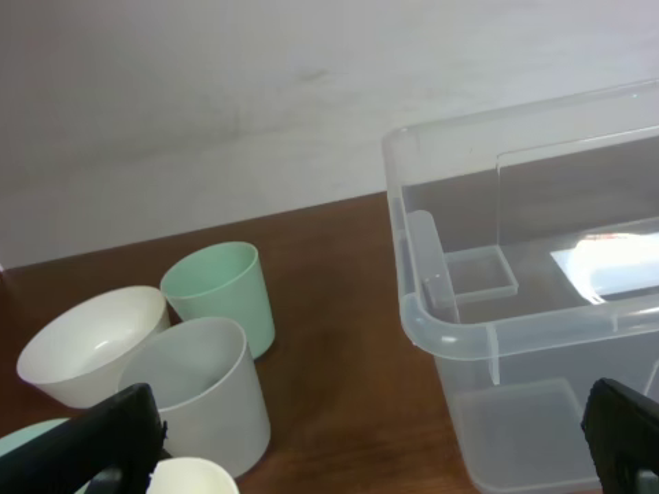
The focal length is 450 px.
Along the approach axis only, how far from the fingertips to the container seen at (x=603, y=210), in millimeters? 322 millimeters
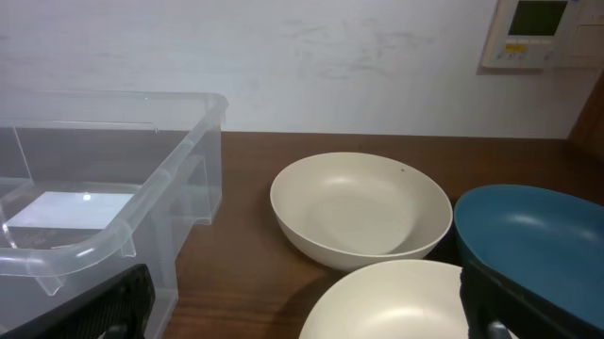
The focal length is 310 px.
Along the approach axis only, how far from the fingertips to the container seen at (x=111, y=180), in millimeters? 316 millimeters
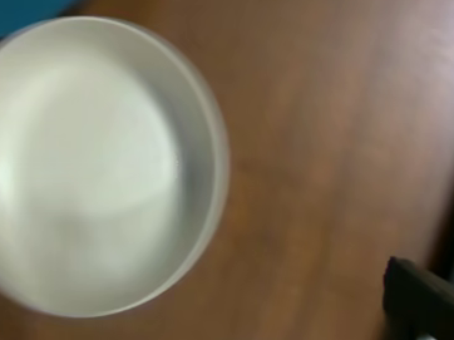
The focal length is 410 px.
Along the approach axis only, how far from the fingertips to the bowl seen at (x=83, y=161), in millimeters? 209 millimeters
